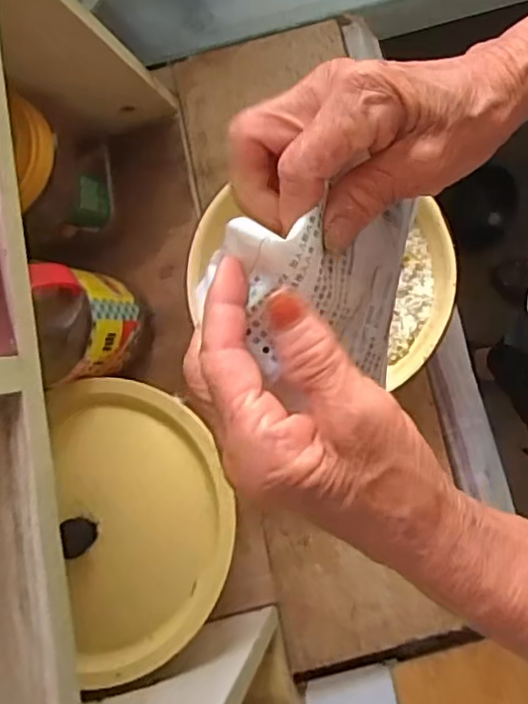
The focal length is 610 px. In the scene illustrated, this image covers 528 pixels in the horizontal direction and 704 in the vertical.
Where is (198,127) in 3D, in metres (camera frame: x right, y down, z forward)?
(-0.068, -0.239, 0.623)

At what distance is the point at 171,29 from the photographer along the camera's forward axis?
69.0 cm

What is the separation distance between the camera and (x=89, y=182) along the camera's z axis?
0.564 m

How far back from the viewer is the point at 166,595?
0.527 metres

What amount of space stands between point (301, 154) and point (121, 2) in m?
0.582

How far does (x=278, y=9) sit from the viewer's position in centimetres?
69.0

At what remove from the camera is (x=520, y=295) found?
3.622 ft

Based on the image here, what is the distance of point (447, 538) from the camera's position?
23.1cm

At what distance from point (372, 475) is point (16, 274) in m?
0.203

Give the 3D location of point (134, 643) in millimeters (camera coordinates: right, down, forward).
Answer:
(-84, 197, 532)

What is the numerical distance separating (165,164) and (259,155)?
40.4 centimetres

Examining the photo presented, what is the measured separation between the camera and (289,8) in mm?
690

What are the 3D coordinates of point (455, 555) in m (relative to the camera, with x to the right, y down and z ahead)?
(0.070, 0.069, 0.232)

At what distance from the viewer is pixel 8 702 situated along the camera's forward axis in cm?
30.9

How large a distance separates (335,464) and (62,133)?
492 mm

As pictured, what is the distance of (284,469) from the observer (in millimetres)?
223
